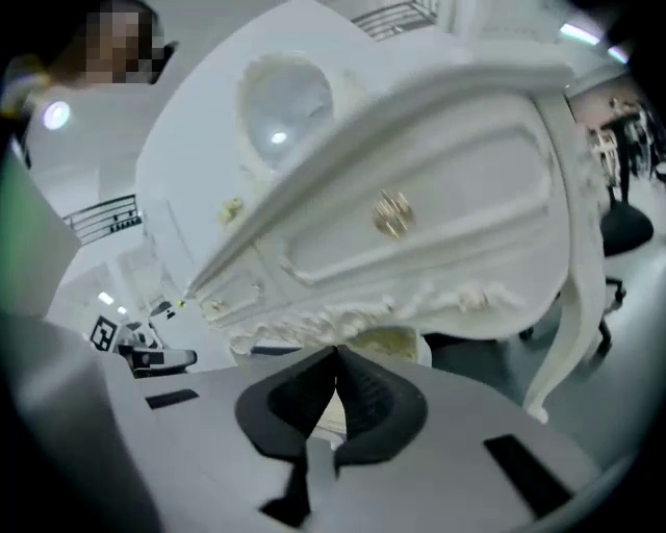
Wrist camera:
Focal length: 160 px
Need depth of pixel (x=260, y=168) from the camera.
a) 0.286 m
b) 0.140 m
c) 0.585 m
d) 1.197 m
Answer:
c
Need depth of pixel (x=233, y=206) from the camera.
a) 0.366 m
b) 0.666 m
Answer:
b
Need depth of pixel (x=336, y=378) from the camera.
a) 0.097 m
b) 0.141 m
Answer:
a
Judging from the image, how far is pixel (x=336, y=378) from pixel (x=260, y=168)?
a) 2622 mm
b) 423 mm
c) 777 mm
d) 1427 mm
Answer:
c
